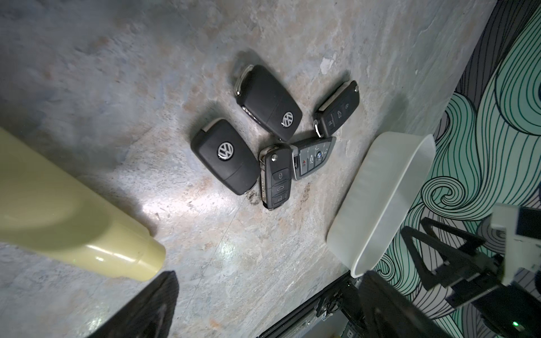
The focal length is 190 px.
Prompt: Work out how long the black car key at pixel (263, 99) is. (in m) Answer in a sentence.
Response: From one end to the other, the black car key at pixel (263, 99) is roughly 0.064 meters.

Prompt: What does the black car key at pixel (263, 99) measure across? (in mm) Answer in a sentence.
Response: The black car key at pixel (263, 99) is approximately 34 millimeters in width.

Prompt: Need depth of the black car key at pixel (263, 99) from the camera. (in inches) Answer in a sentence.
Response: The black car key at pixel (263, 99) has a depth from the camera of 5.7 inches.

